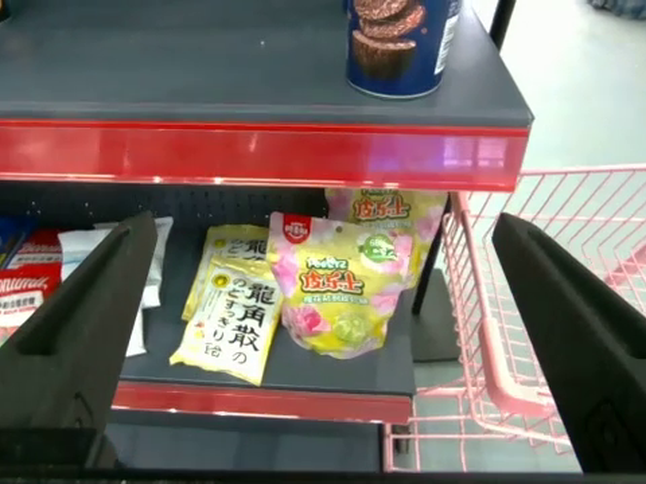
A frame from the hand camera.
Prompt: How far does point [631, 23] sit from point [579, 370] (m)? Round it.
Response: Approx. 3.53 m

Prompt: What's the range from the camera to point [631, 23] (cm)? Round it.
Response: Approx. 282 cm

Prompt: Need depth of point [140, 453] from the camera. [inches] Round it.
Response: Approx. 36 in

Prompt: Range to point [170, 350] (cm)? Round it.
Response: Approx. 62 cm

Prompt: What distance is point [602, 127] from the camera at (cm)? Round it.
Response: Approx. 217 cm

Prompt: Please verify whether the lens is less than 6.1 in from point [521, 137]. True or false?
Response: False

